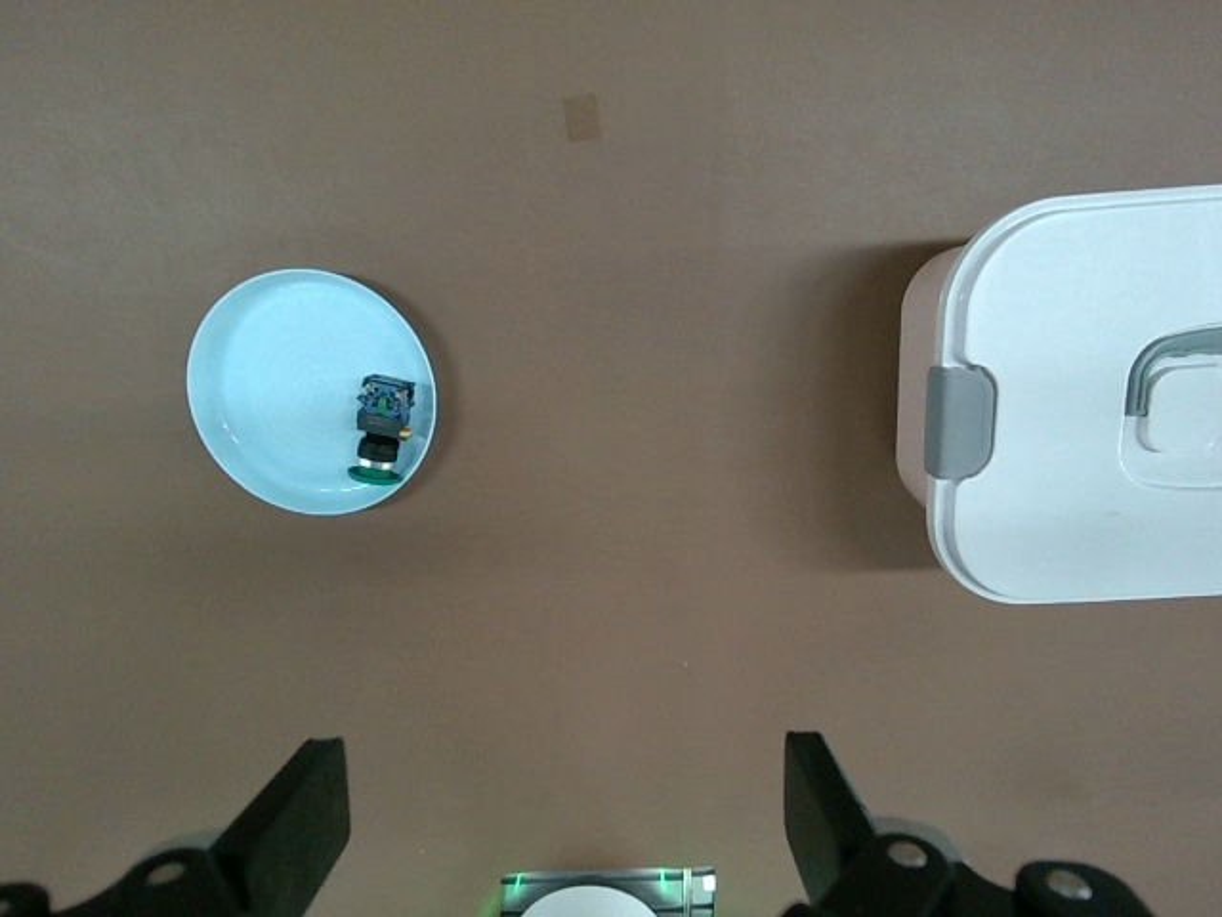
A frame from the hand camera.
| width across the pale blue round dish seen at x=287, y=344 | 18.3 centimeters. |
